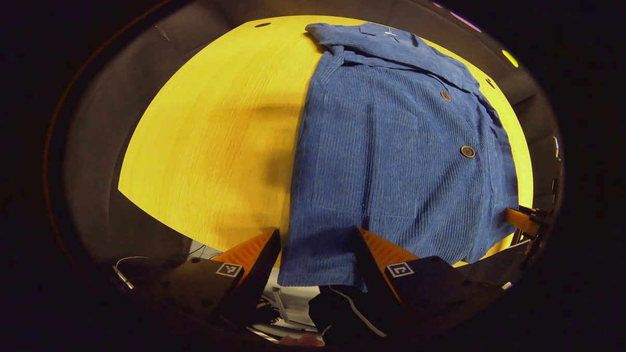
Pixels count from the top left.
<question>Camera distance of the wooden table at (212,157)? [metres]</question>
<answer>0.170</answer>
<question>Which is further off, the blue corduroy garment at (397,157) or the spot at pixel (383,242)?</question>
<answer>blue corduroy garment at (397,157)</answer>
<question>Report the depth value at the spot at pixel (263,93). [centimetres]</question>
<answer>19.1</answer>
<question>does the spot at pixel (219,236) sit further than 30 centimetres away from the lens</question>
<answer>No.</answer>
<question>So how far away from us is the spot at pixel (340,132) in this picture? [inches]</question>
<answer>6.6</answer>
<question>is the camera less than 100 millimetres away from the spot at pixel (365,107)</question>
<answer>No.</answer>
